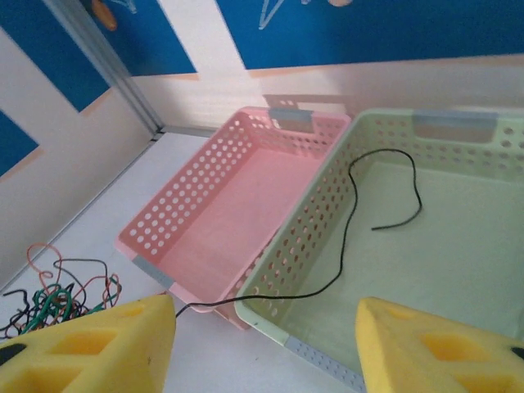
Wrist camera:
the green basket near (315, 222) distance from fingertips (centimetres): 27.9
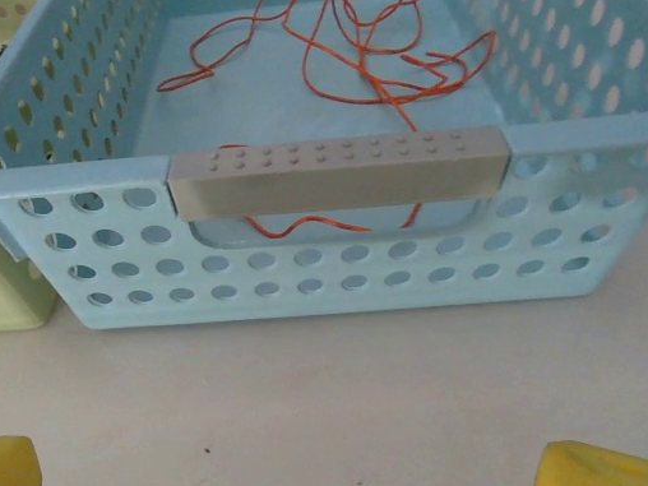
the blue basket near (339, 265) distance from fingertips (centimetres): 7.7
